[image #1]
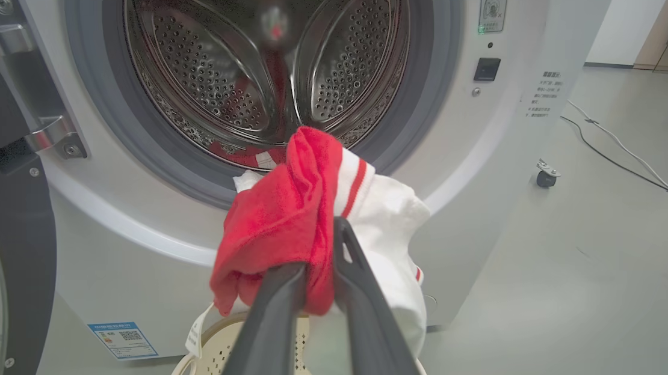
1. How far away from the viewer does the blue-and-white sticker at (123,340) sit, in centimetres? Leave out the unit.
38.6
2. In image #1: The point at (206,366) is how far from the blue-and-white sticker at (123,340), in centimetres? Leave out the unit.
13.6
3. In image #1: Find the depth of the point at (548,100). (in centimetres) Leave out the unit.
26.8
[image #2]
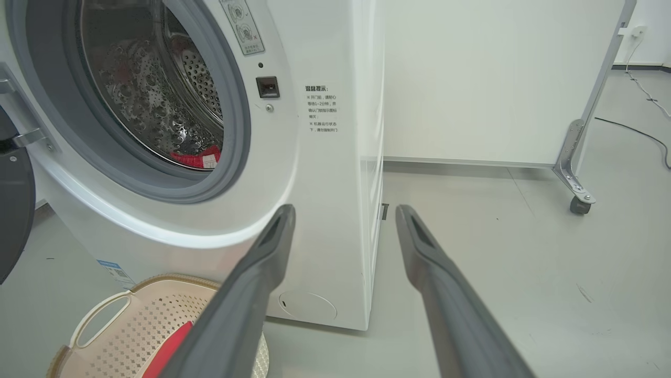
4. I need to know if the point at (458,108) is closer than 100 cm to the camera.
yes
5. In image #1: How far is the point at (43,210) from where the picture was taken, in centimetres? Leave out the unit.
19.9
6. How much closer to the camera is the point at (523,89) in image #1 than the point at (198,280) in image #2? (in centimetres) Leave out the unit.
17.7
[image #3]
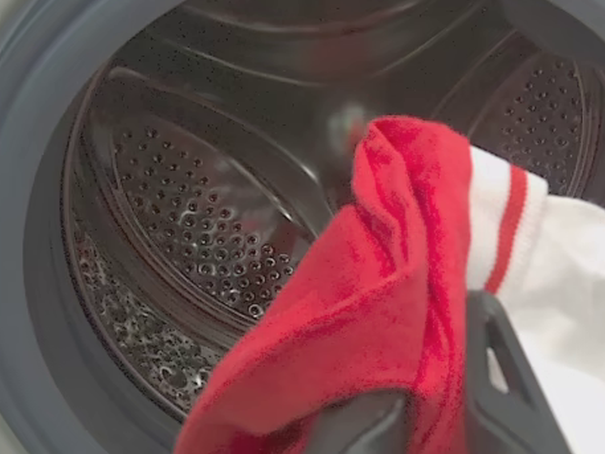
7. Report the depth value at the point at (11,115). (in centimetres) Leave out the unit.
22.1
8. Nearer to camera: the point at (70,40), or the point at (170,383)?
point at (70,40)
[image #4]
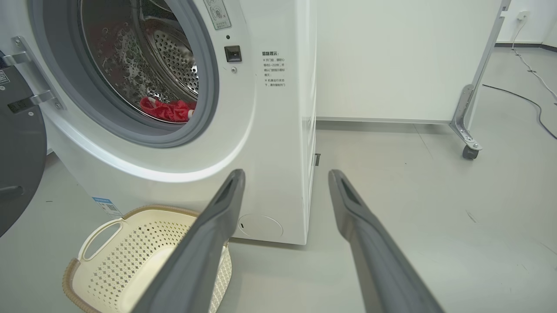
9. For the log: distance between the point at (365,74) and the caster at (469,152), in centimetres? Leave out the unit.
44.9
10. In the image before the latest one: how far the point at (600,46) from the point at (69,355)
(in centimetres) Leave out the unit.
24.0
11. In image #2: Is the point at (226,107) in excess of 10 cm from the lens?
yes
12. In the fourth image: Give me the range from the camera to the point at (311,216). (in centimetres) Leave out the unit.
58.7
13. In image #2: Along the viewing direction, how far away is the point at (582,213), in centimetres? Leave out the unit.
69.0
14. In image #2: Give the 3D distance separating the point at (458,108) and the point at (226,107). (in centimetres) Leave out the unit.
67.8
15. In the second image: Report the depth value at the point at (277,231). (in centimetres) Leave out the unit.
8.6
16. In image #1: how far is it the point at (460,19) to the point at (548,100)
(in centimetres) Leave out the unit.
11.7
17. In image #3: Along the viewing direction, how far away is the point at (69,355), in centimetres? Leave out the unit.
27.9
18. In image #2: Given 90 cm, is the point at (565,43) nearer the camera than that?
yes
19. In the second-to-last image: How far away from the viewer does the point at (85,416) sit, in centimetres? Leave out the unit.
27.5
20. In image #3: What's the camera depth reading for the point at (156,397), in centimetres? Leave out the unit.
34.7
